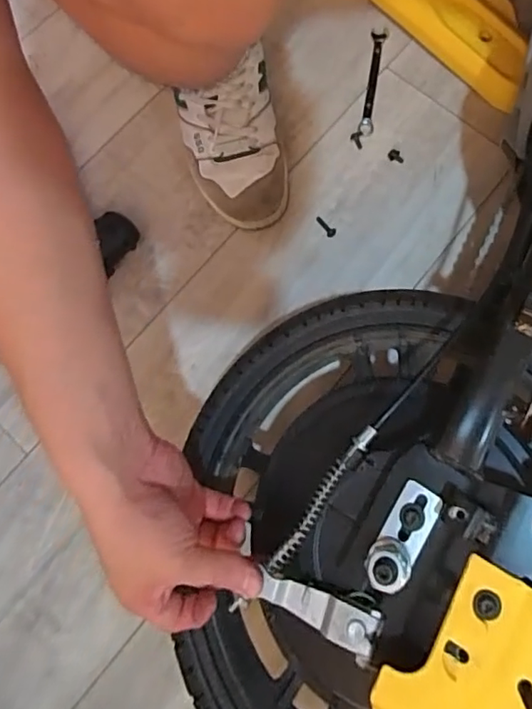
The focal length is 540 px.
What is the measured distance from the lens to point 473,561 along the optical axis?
0.341 m

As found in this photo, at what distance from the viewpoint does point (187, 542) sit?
366 mm

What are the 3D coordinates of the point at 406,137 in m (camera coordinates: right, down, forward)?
(0.171, -0.263, 0.598)

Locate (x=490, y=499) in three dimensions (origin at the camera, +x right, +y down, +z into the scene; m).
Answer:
(0.140, 0.084, 0.352)

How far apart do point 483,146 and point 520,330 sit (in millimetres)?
323

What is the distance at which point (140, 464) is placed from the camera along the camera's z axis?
374 mm

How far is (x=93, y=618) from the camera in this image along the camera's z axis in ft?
2.002

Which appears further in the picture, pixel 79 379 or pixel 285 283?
pixel 285 283

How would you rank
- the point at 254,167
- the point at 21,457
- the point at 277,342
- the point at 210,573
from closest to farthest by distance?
1. the point at 210,573
2. the point at 277,342
3. the point at 254,167
4. the point at 21,457

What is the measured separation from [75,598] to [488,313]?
1.585 feet

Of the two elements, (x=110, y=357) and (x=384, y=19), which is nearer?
(x=110, y=357)

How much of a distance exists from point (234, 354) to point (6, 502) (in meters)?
0.271

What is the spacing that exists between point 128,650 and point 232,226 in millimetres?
423

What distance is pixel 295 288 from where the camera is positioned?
0.606 m

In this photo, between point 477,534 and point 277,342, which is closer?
point 477,534

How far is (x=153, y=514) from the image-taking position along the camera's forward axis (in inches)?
14.23

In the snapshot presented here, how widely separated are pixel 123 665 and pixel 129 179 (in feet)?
1.616

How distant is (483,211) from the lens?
576 millimetres

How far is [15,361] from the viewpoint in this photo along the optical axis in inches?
13.39

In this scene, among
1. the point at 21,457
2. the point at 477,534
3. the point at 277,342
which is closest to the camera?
the point at 477,534

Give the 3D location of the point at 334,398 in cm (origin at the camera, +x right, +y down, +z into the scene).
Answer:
(5.9, 3.0, 45.8)

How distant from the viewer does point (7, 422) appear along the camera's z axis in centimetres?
64.0

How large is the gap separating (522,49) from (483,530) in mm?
515
